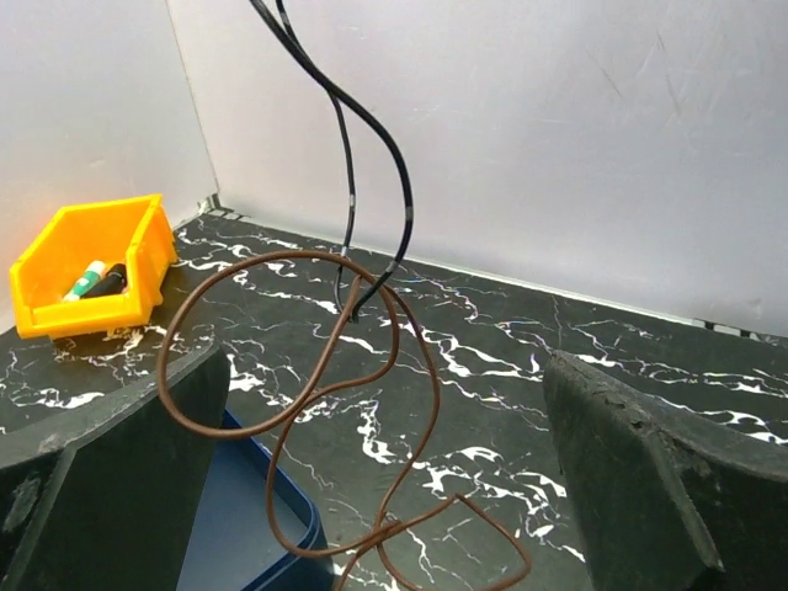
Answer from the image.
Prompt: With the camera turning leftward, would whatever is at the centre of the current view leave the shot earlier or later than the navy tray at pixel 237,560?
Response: Earlier.

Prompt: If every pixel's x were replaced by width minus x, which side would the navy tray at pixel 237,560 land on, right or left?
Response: Right.

